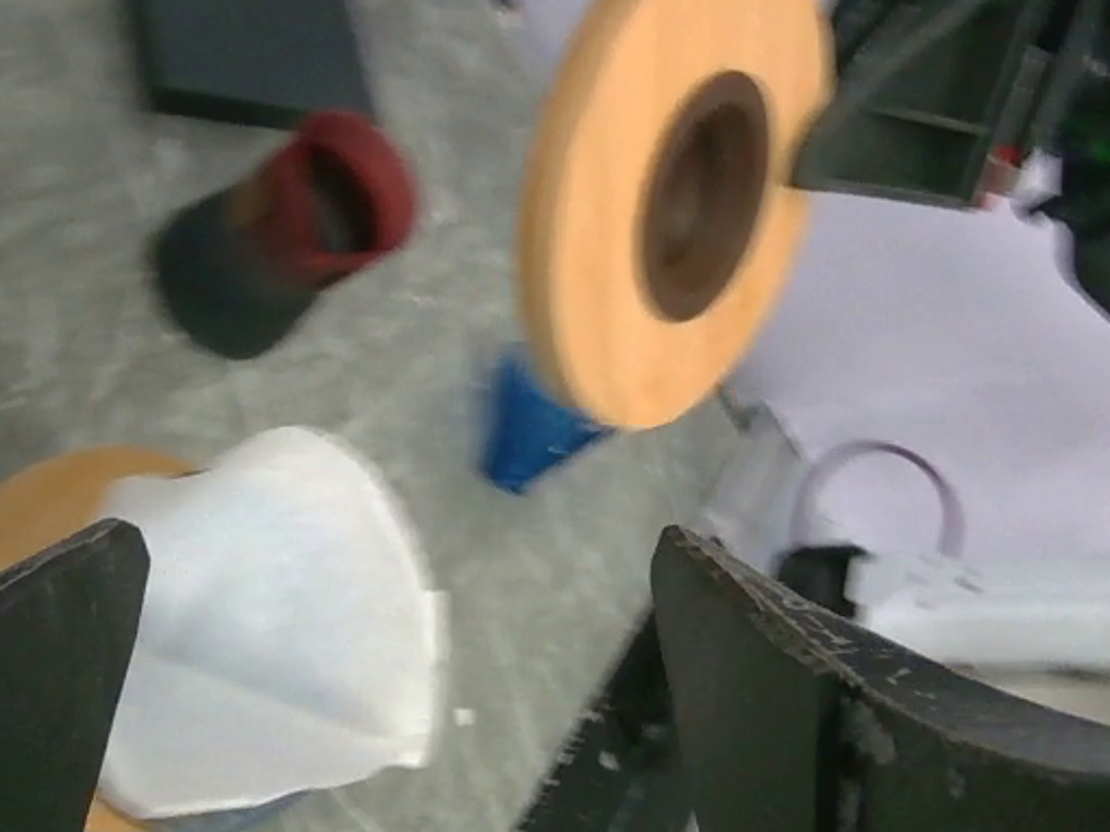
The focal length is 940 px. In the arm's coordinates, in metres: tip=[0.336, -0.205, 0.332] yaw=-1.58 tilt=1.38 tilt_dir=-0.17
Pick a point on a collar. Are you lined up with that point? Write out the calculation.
Collar: at (3, 523)
Spot straight below the gripper: (157, 631)
Gap right in the picture ≈ -0.016 m
Gap up in the picture ≈ 0.044 m
Picture right, in the arm's axes = (cos(yaw), sin(yaw)) = (cos(-1.58), sin(-1.58)) = (-0.009, -1.000)
Picture up, in the arm's axes = (-sin(yaw), cos(yaw)) = (1.000, -0.009)
Move = gap right × picture right + gap up × picture up = -0.016 × (-0.009, -1.000) + 0.044 × (1.000, -0.009) = (0.044, 0.016) m
Target = tip + move = (0.336, -0.205) + (0.044, 0.016) = (0.380, -0.189) m
Distance to move = √(0.044² + 0.016²) = 0.047 m
Lined up (within 0.02 m)? 0.047 ≥ 0.02, so no
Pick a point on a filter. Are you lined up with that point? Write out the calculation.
Filter: at (275, 610)
Spot straight below the gripper: (157, 631)
Gap right in the picture ≈ 0.029 m
Gap up in the picture ≈ 0.009 m
Picture right, in the arm's axes = (cos(yaw), sin(yaw)) = (cos(-1.58), sin(-1.58)) = (-0.009, -1.000)
Picture up, in the arm's axes = (-sin(yaw), cos(yaw)) = (1.000, -0.009)
Move = gap right × picture right + gap up × picture up = 0.029 × (-0.009, -1.000) + 0.009 × (1.000, -0.009) = (0.009, -0.029) m
Target = tip + move = (0.336, -0.205) + (0.009, -0.029) = (0.345, -0.234) m
Distance to move = √(0.009² + (-0.029)²) = 0.030 m
Lined up (within 0.02 m)? 0.030 ≥ 0.02, so no
